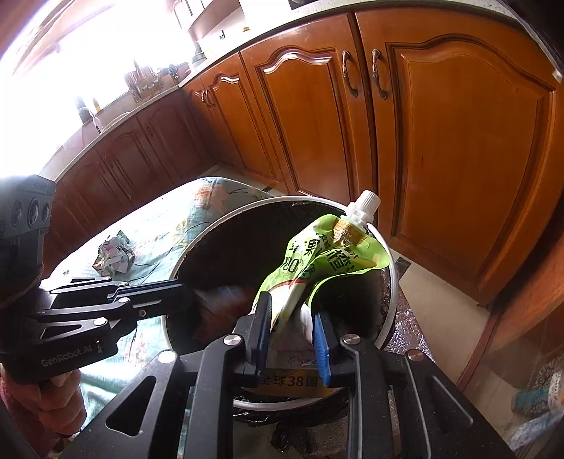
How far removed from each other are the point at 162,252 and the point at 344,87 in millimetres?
474

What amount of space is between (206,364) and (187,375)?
0.012 m

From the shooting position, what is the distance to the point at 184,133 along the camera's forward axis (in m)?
1.199

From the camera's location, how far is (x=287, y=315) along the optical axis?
104mm

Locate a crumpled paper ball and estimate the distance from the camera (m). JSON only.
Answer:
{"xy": [115, 260], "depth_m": 0.256}

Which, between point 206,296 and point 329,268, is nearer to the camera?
point 329,268

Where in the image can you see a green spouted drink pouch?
(317, 254)

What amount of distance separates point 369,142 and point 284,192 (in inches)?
21.96

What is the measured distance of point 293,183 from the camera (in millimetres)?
842

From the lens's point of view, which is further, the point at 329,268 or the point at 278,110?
the point at 278,110

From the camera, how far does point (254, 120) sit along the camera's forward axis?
0.734 metres

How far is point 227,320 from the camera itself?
177 millimetres

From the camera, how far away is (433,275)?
543 millimetres

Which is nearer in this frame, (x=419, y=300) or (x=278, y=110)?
(x=419, y=300)

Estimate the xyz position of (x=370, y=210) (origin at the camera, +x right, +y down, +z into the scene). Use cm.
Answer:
(5.7, -2.2, 13.8)

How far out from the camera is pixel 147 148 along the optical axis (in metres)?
1.095

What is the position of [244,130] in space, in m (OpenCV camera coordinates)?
(-0.178, -0.483, 0.838)

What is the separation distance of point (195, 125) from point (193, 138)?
98 millimetres

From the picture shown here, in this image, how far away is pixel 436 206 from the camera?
0.404 m
